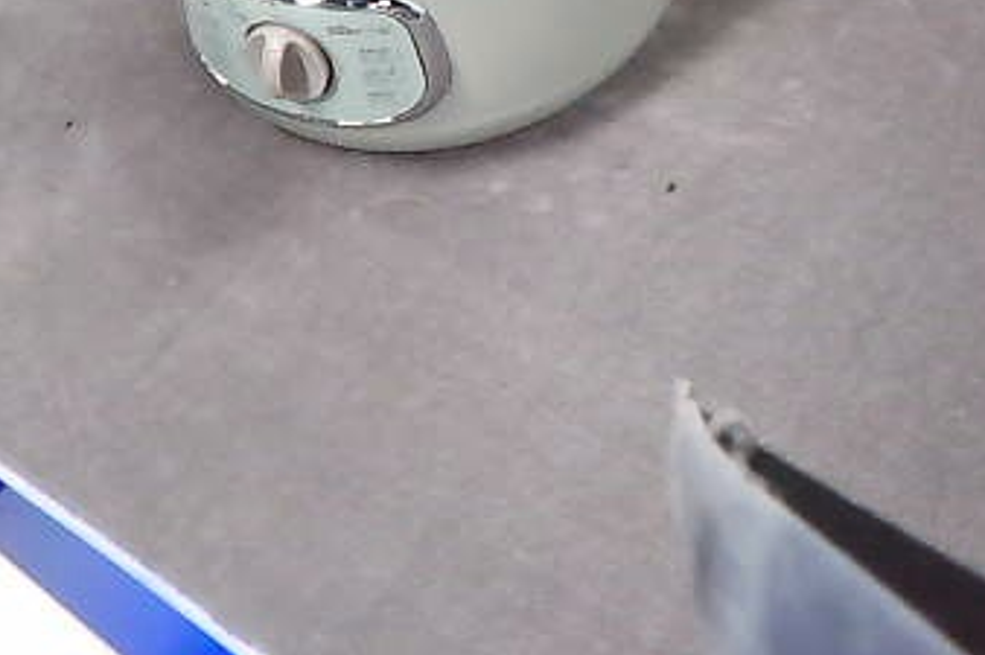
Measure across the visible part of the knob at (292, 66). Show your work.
True span ≈ 3.6 cm
Edge pixels: (272, 25), (309, 101)
Span in pixels = √((309 - 272)² + (101 - 25)²) = 85 px
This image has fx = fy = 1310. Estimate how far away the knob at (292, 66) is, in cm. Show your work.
Depth = focal length · true span / span in pixels = 1310 · 3.6 / 85 = 55.5 cm
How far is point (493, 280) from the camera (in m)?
0.55
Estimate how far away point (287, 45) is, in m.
0.52
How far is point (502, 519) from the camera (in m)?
0.48
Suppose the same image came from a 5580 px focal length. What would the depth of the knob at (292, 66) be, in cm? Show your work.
Depth = focal length · true span / span in pixels = 5580 · 3.6 / 85 = 236.3 cm
